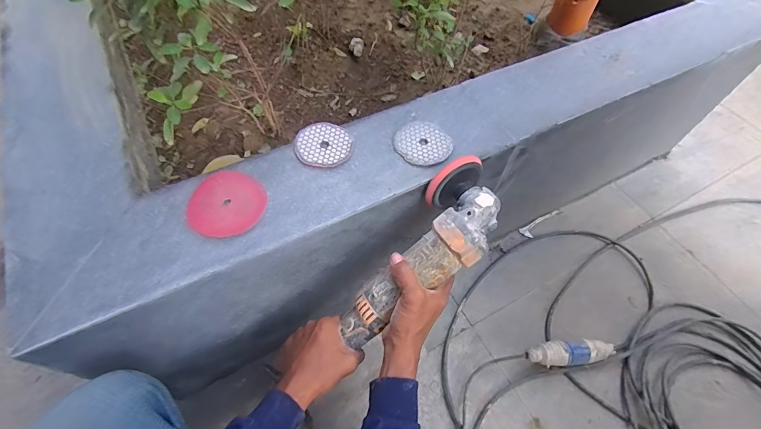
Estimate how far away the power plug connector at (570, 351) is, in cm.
76.2
